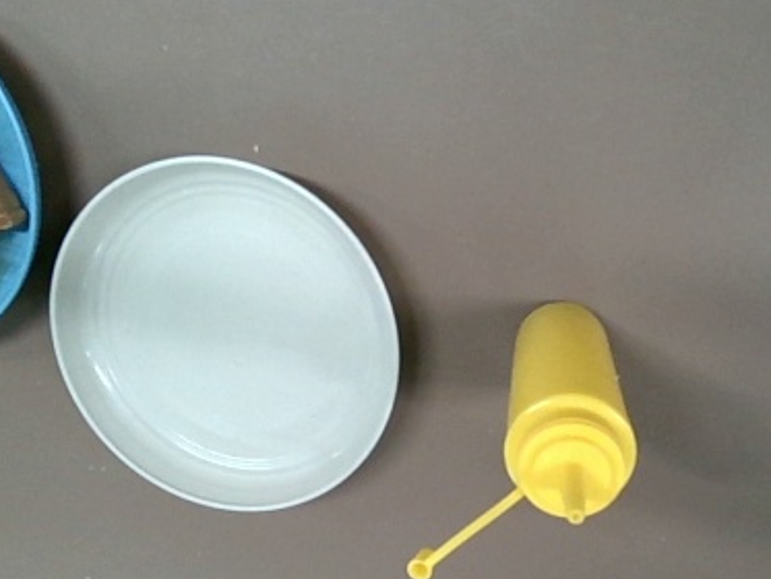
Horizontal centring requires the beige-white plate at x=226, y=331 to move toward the right.
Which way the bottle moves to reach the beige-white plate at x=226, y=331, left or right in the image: left.
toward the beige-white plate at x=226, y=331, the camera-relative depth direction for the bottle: farther
